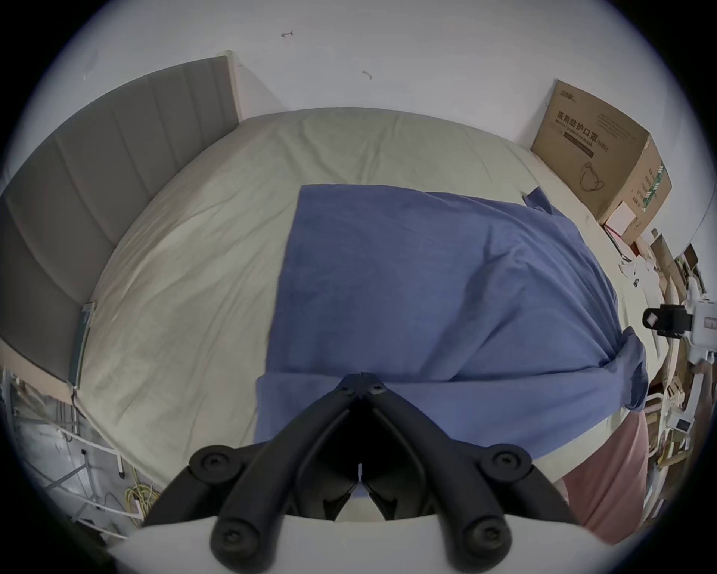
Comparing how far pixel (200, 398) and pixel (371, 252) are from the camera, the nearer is pixel (200, 398).
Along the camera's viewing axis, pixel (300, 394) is 159mm out.
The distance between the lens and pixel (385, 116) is 623mm.
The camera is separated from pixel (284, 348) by 181mm.
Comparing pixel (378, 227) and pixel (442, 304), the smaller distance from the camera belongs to pixel (442, 304).
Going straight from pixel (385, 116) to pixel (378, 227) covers 674mm.
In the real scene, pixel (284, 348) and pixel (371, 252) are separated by 142mm, point to point.
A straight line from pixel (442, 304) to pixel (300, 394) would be 165mm long.
